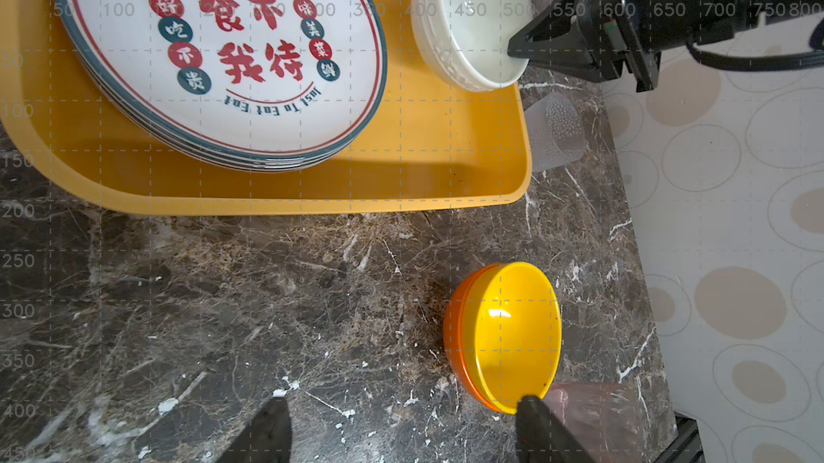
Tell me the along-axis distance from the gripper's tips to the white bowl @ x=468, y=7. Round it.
28 cm
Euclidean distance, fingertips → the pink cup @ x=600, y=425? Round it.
31 cm
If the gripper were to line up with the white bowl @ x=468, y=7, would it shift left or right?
Right
